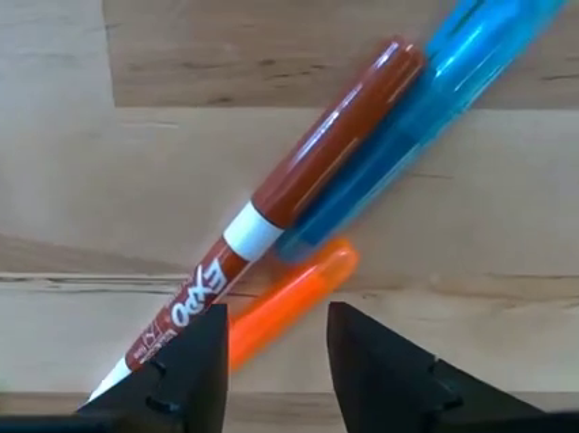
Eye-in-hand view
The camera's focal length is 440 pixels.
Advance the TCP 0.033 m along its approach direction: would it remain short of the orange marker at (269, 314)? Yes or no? no
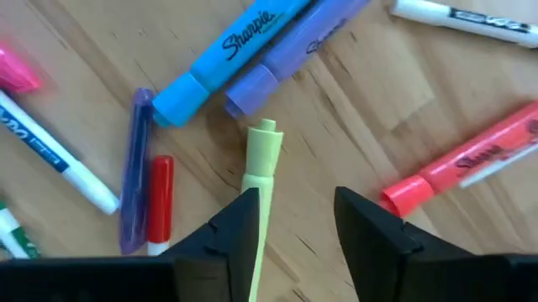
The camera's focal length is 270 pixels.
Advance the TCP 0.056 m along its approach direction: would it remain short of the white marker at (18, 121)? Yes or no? no
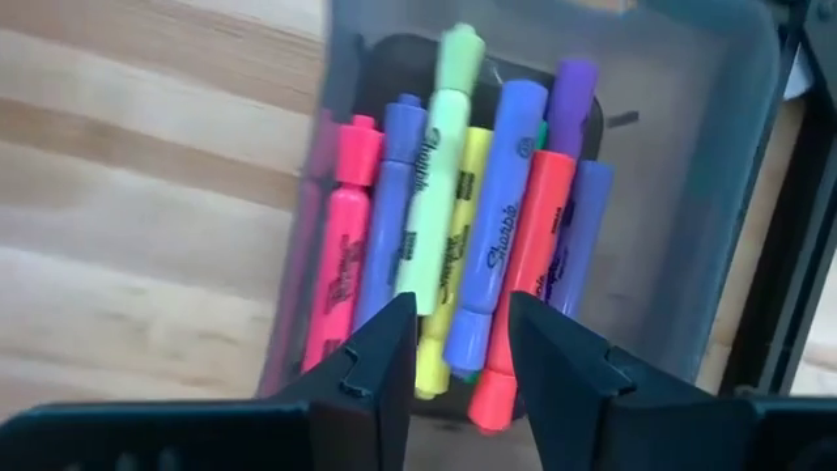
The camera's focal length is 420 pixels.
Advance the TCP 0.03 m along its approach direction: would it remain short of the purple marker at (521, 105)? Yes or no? yes
